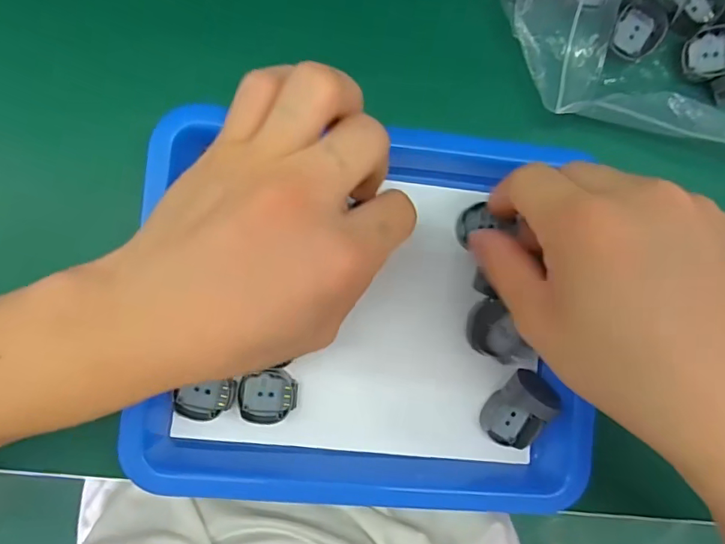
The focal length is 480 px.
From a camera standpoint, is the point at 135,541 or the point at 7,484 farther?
the point at 7,484

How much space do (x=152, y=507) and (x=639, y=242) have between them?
12.60 inches

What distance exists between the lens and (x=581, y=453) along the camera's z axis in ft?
0.760

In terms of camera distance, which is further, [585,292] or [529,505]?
[529,505]

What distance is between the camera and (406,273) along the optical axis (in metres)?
0.250

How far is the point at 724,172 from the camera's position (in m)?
0.285

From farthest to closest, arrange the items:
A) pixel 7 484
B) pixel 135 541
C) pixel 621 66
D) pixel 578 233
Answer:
pixel 7 484 > pixel 135 541 > pixel 621 66 > pixel 578 233

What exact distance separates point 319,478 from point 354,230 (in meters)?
0.148

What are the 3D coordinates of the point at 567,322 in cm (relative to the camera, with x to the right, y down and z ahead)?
(7.0, 1.7, 16.5)

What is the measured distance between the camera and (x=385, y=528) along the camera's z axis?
0.317 meters

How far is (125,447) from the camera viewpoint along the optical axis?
0.210 metres

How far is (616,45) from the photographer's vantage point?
258mm

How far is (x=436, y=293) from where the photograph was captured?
251mm

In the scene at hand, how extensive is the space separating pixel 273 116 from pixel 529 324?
0.387 ft

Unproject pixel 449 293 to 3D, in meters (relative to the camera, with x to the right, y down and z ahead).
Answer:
(0.045, 0.011, 0.251)

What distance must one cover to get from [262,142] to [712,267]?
155mm

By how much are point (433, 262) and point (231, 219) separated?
0.124m

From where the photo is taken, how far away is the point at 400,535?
0.316m

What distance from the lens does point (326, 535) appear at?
0.303m

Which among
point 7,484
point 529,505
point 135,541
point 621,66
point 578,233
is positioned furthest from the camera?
point 7,484

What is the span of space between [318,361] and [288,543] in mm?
132

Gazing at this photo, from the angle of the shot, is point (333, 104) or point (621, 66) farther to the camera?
point (621, 66)

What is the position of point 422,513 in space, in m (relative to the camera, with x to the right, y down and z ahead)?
(0.040, 0.163, 0.327)
